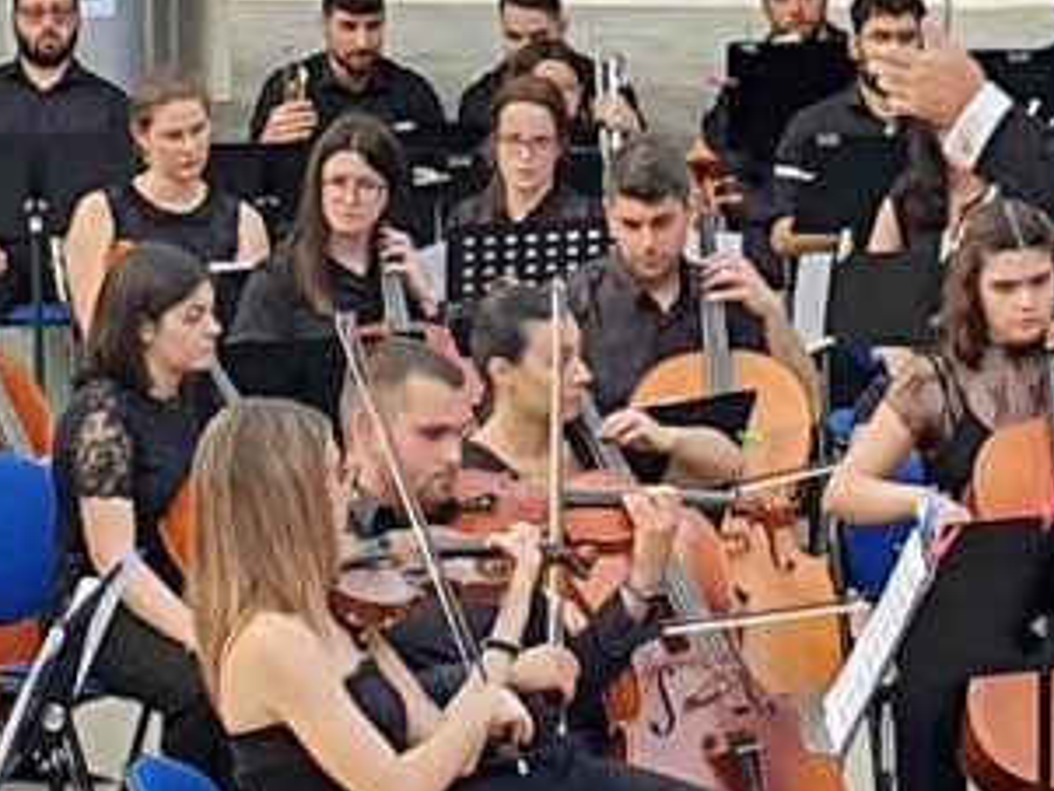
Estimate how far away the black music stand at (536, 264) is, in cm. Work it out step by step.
Opposite edges: (444, 264), (608, 252)
True size ≈ 34.4 cm
Size in the image = √((608 − 444)² + (264 − 252)²) = 164 px
Focal length ≈ 5000 px
Depth = focal length × true size / size in the image = 5000 × 34.4 / 164 = 1048.8 cm
